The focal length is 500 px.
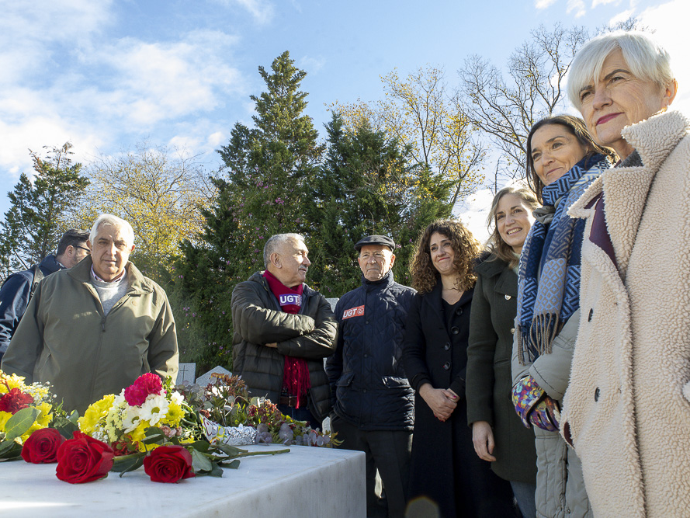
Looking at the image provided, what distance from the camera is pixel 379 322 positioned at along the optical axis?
360cm

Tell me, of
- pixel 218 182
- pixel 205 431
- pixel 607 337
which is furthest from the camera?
pixel 218 182

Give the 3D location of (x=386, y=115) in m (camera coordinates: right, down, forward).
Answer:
(1.48, -5.16, 17.88)

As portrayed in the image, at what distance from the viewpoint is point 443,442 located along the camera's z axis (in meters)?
2.77

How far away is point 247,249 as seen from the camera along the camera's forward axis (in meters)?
16.2

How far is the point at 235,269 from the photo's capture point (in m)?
16.0

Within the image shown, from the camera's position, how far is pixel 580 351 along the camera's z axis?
1097 mm

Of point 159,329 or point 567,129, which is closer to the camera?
point 567,129

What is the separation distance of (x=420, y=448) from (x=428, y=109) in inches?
632

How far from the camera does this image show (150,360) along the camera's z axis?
3.18 meters

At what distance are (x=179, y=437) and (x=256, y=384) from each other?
71.3 inches

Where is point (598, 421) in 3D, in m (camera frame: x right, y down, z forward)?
(0.52, 0.33, 1.02)

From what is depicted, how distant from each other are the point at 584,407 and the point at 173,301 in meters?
14.3

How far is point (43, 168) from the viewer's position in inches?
1154

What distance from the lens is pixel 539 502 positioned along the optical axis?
1.61m

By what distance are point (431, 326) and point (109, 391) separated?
1935 millimetres

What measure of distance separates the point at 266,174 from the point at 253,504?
16486 mm

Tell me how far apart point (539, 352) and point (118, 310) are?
8.47 ft

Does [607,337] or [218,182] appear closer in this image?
[607,337]

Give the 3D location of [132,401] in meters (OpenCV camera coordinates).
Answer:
(-0.67, 0.45, 1.60)

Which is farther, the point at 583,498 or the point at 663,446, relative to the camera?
the point at 583,498

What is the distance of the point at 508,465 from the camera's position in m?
2.25

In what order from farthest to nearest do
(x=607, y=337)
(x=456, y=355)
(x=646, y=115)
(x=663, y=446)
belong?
(x=456, y=355), (x=646, y=115), (x=607, y=337), (x=663, y=446)
